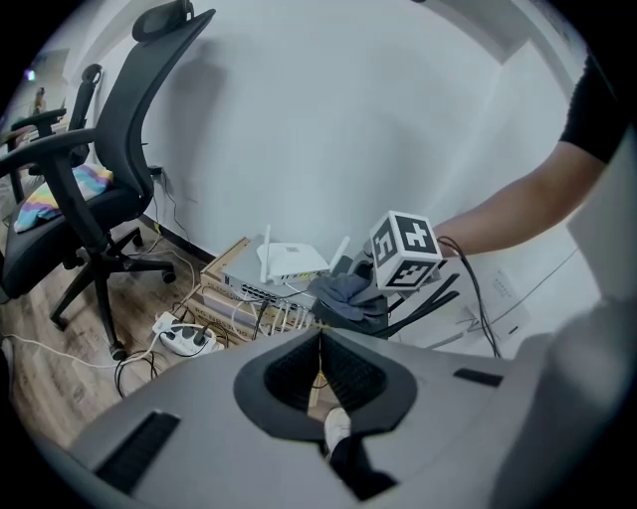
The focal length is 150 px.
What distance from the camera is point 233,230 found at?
560 mm

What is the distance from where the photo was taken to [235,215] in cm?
52.6

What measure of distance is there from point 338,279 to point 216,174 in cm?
56.2

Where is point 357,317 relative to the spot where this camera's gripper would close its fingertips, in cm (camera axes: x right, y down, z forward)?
(7.0, 7.3, 17.0)

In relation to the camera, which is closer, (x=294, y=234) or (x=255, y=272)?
(x=255, y=272)

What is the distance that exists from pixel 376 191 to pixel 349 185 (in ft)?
0.267

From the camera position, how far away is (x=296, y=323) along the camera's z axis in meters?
0.313

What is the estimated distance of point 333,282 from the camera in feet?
0.944

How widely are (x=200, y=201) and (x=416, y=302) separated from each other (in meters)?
0.998

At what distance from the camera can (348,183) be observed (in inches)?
16.19

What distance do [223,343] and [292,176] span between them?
0.552m

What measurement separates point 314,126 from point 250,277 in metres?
0.432

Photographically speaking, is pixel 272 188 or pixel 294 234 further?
pixel 294 234

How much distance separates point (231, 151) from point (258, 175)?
0.133 m

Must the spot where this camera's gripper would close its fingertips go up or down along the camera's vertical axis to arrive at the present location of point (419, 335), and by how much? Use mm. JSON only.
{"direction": "down", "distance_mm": 337}

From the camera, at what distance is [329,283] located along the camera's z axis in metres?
0.289

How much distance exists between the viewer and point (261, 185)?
1.496 ft

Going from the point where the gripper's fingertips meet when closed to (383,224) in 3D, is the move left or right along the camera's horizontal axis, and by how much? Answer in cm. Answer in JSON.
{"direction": "right", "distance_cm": 7.9}

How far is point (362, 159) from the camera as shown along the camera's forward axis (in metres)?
0.369

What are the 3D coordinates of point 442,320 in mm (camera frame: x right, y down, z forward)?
(561, 303, 533)

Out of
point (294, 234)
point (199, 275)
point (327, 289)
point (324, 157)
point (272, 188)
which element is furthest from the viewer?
point (199, 275)

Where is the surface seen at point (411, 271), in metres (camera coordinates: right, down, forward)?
(0.113, 0.022, 0.164)

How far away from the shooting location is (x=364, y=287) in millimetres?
287

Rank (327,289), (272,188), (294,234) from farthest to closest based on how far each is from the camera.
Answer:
1. (294,234)
2. (272,188)
3. (327,289)

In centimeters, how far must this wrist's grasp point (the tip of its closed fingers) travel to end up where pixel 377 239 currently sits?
14.1

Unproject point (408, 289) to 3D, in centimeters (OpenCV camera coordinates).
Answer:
(12.8, 5.1, 19.2)

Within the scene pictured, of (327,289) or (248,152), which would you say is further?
(248,152)
